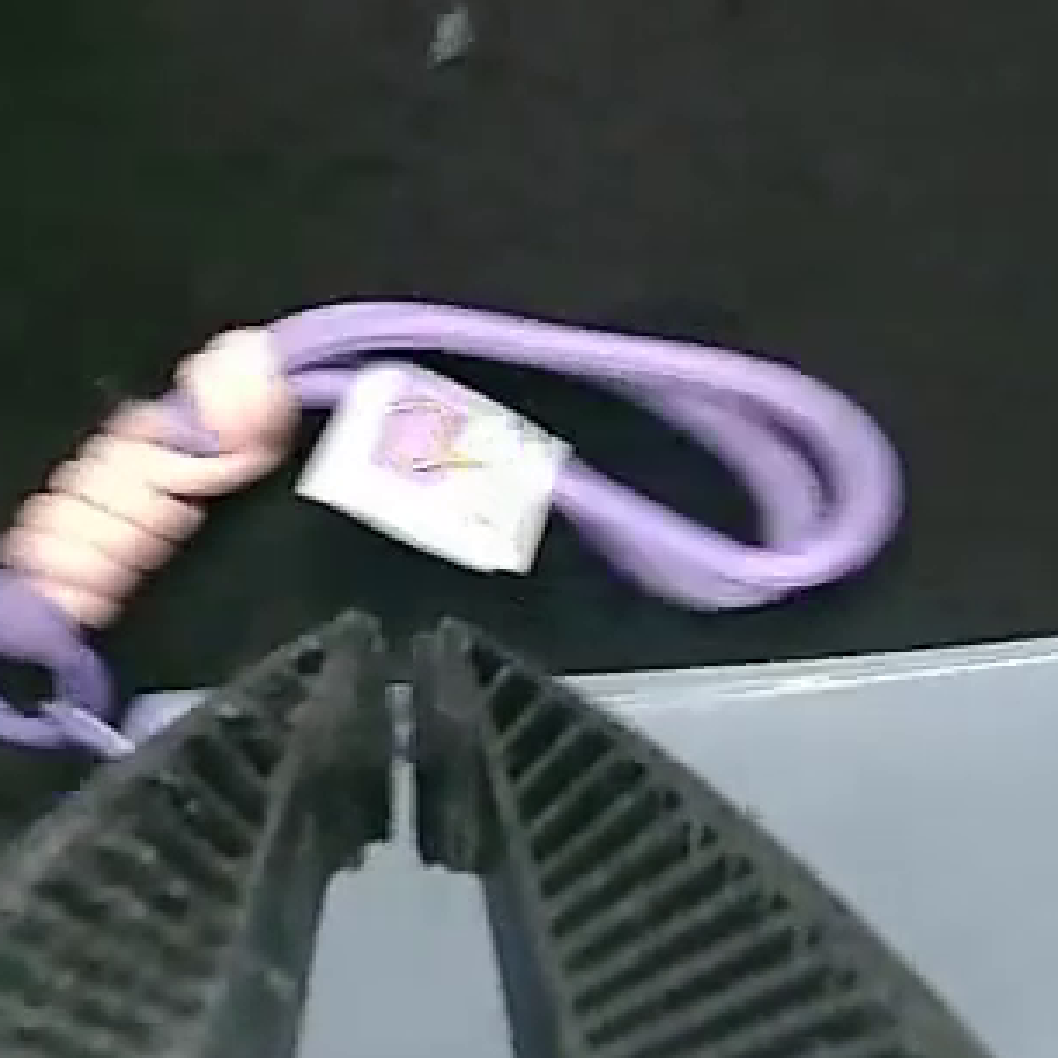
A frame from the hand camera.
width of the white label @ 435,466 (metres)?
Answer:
roughly 0.024 m
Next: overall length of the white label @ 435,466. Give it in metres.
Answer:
roughly 0.034 m
